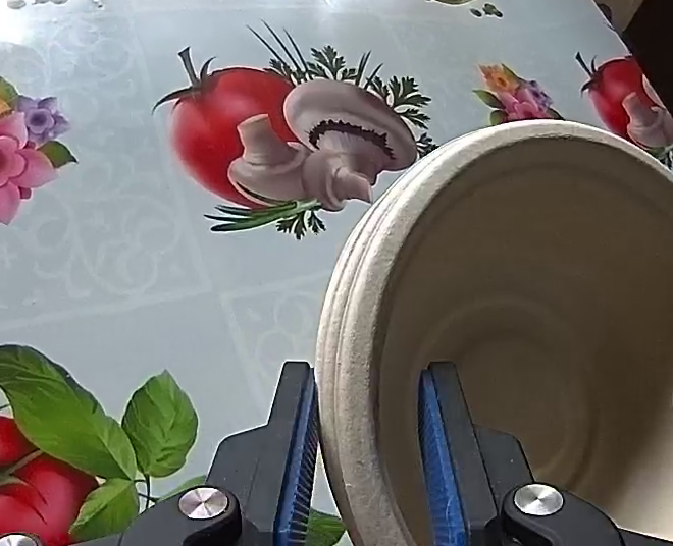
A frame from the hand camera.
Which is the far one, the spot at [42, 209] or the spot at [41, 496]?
The spot at [42, 209].
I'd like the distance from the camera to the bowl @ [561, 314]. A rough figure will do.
17 centimetres.
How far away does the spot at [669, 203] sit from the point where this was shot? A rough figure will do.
15 centimetres.
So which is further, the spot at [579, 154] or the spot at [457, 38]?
The spot at [457, 38].
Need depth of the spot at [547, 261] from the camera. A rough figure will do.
16 centimetres.
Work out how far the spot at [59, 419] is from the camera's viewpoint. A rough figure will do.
16 centimetres.
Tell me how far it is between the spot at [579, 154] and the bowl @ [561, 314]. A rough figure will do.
5 centimetres.
